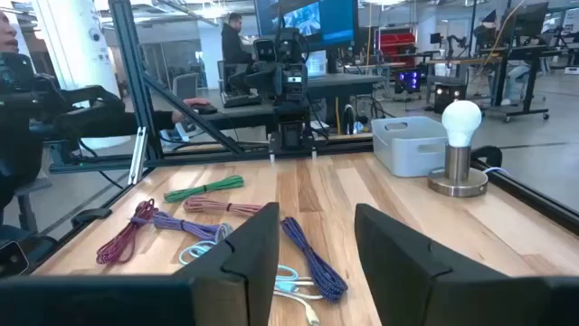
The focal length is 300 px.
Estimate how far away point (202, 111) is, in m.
1.094
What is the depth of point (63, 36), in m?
3.338
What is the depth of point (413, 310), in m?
0.066
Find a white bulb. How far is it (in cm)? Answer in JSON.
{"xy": [461, 116], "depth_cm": 48.5}
